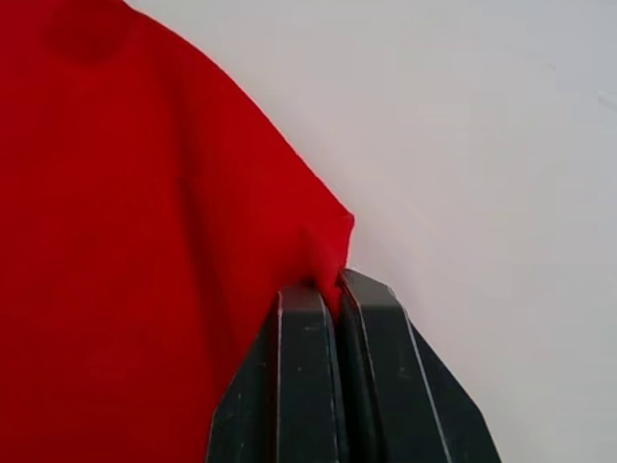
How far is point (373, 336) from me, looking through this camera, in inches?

2.7 inches.

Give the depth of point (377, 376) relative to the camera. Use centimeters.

6.2 centimeters.

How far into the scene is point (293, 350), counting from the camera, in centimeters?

6.7 centimeters.

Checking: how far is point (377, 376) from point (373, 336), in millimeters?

6 millimeters.

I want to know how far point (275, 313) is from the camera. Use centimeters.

7.5 centimeters.

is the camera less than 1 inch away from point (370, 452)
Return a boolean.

False

